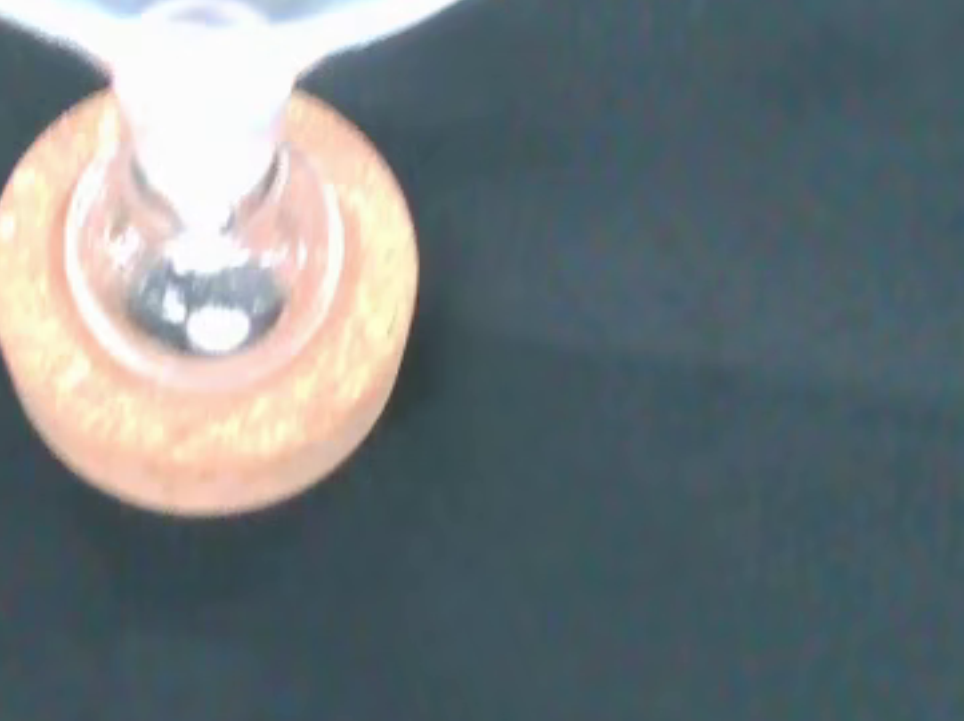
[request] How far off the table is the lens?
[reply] approximately 30.4 cm
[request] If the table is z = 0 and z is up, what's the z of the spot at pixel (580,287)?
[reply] approximately 0.0 cm
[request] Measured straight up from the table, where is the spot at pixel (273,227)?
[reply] approximately 5.0 cm
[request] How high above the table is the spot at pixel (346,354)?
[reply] approximately 3.0 cm
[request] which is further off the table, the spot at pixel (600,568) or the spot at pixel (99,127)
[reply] the spot at pixel (99,127)
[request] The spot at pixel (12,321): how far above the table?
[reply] approximately 2.9 cm
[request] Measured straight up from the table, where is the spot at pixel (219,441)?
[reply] approximately 2.8 cm
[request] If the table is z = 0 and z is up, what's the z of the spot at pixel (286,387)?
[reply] approximately 3.0 cm
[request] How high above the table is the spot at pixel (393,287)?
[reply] approximately 2.9 cm
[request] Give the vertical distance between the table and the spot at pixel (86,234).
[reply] approximately 3.5 cm
